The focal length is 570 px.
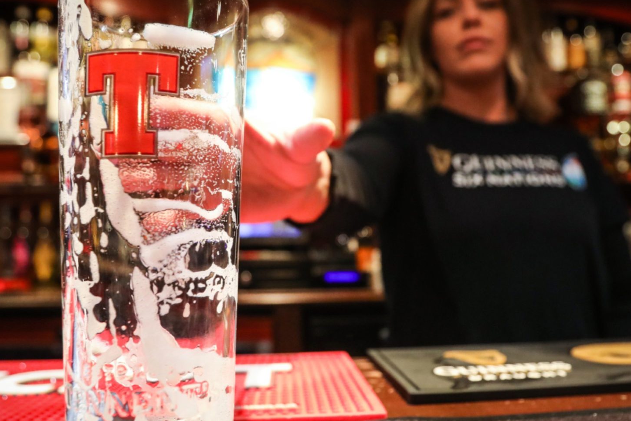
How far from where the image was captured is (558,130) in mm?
1436

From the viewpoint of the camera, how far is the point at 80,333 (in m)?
0.28

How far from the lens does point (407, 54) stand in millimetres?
1564

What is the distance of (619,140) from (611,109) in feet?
0.52

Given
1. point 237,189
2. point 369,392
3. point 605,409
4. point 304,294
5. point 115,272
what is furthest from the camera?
point 304,294

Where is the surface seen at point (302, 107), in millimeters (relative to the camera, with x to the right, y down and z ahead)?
(-56, -476, 2695)

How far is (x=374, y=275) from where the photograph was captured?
2.34 meters

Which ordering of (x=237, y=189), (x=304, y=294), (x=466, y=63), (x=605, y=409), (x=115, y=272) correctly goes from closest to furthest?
(x=115, y=272)
(x=237, y=189)
(x=605, y=409)
(x=466, y=63)
(x=304, y=294)

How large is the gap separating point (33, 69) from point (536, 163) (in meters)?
2.16

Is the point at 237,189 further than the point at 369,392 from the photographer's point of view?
No

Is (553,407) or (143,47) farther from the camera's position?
(553,407)

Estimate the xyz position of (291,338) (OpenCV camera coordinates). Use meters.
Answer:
(-0.08, 0.46, 2.02)

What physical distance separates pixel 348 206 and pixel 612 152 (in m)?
2.17

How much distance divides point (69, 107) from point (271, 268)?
198 centimetres

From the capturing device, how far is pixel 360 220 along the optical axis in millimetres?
1030

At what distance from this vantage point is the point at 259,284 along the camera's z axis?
7.37 ft

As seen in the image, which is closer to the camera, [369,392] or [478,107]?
[369,392]

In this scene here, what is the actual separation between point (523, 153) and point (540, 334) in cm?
42

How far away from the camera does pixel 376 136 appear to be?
1.26 m

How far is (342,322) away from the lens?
6.73 ft

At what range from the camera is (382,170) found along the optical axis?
3.89 feet

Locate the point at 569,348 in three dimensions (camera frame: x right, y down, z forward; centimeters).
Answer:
(31, 17, 67)

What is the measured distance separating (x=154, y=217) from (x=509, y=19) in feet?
4.60
